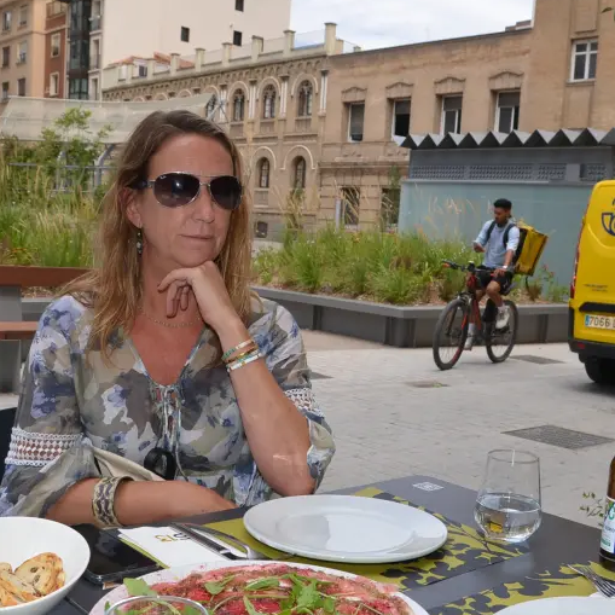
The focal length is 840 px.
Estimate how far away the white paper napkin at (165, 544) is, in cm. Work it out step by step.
Opposite edges: (118, 529), (226, 559)
True size ≈ 20.6 cm
Size in pixels = √((226 − 118)² + (559 − 529)²) = 112 px
Depth = focal length × true size / size in pixels = 840 × 20.6 / 112 = 154.5 cm
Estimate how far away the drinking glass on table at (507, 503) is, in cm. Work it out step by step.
Opposite edges: (507, 449), (507, 546)
True size ≈ 19.8 cm
Size in pixels = 546 − 449 = 97 px
Depth = focal length × true size / size in pixels = 840 × 19.8 / 97 = 171.5 cm
